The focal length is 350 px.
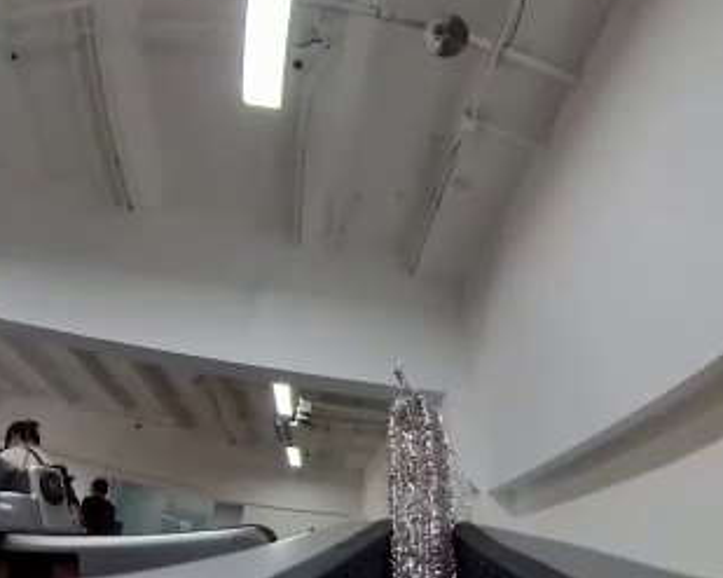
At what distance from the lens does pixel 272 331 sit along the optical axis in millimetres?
2236

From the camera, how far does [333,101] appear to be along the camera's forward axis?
79.63 inches

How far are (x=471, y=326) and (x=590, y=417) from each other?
4.526 ft

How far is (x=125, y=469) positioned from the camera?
15.865ft

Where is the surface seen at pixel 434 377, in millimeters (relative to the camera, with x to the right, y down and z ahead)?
(461, 571, 2188)

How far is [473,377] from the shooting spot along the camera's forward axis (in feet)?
7.046

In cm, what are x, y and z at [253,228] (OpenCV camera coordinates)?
(-85.5, -48.8, 283.8)

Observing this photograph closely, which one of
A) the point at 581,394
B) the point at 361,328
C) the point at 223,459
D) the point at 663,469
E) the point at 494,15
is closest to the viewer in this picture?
the point at 663,469

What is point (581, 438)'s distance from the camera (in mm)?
1008

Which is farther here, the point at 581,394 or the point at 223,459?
the point at 223,459

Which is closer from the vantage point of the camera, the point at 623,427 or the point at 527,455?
the point at 623,427

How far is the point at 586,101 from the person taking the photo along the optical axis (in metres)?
1.380

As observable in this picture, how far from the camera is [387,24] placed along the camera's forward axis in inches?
65.97

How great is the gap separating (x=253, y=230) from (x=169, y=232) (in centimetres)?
65.0

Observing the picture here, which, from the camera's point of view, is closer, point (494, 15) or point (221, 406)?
point (494, 15)

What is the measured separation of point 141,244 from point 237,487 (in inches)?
166.12

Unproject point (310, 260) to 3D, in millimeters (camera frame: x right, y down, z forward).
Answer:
(-387, -213, 2698)

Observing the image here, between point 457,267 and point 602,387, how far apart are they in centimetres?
174.1

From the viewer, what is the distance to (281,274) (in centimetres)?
256.3

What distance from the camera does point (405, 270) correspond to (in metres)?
2.794

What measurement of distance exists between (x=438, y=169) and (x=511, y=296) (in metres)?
0.995

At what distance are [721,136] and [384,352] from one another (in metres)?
2.007

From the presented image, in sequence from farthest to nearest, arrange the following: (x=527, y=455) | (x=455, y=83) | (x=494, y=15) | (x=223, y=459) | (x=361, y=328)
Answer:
1. (x=223, y=459)
2. (x=361, y=328)
3. (x=455, y=83)
4. (x=494, y=15)
5. (x=527, y=455)
